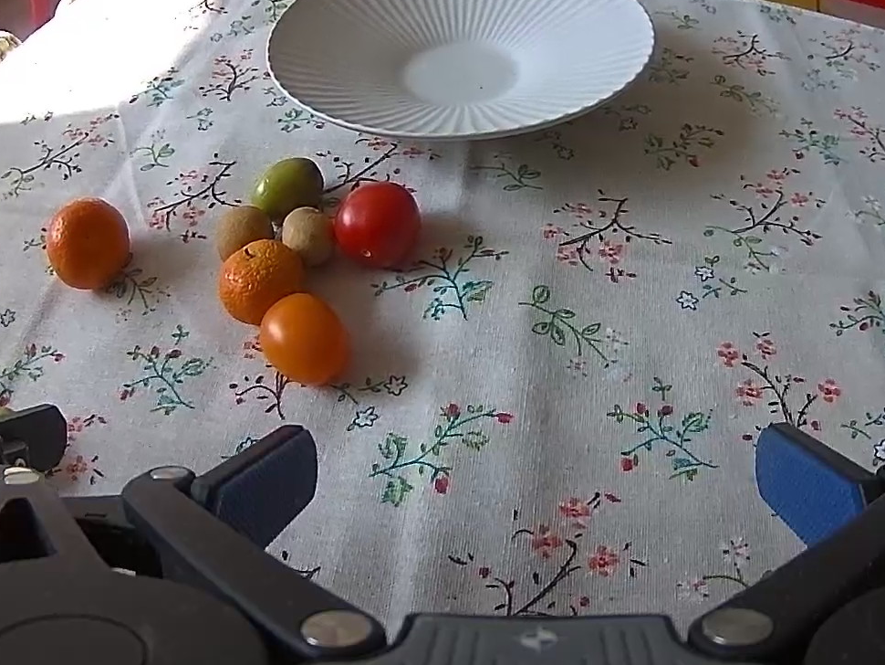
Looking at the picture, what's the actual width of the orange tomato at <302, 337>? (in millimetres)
38
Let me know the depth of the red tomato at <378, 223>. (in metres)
0.272
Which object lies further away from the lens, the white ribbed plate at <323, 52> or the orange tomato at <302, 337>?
white ribbed plate
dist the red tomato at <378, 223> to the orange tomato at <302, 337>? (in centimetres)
6.0
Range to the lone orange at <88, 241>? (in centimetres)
25.2
